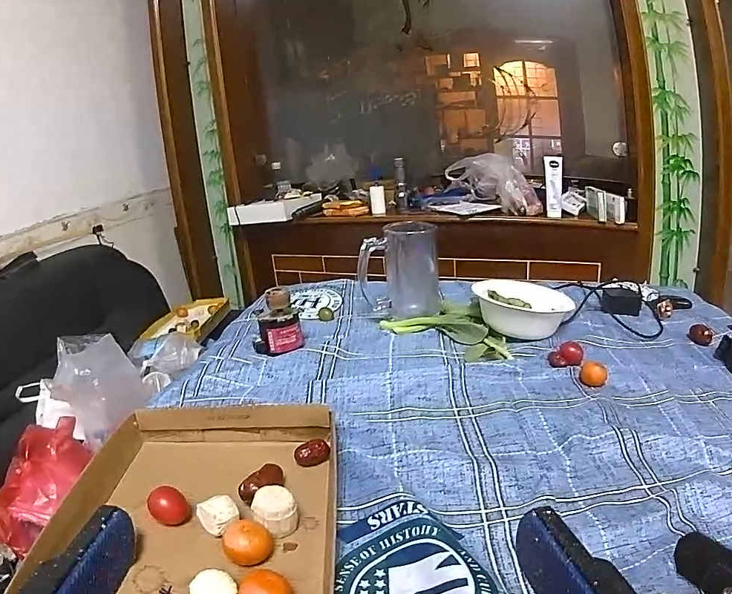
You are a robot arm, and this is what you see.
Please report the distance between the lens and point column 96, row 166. It's about 4.6 ft away.
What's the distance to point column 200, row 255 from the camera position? Depth: 5.4 ft.
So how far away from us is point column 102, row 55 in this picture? Somewhere near 4.5 ft.
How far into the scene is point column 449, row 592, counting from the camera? The depth is 0.8 ft.
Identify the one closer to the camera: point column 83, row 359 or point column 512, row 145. Closer: point column 83, row 359
